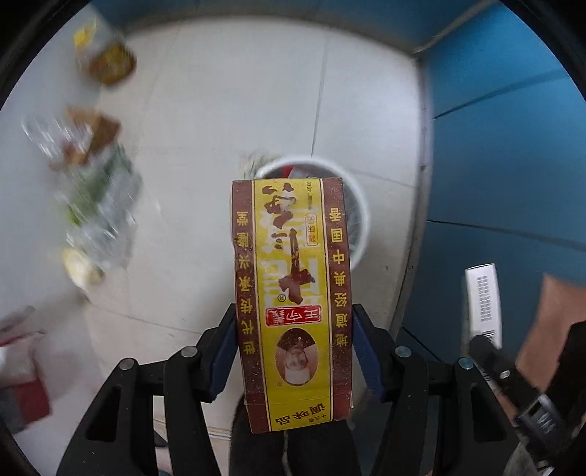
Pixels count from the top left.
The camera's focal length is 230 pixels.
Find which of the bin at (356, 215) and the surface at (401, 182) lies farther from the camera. the surface at (401, 182)
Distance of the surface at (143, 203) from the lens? The depth is 0.576m.
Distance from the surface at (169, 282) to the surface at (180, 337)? About 0.208m.
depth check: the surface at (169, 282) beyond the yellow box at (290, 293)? yes
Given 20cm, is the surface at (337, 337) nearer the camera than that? yes
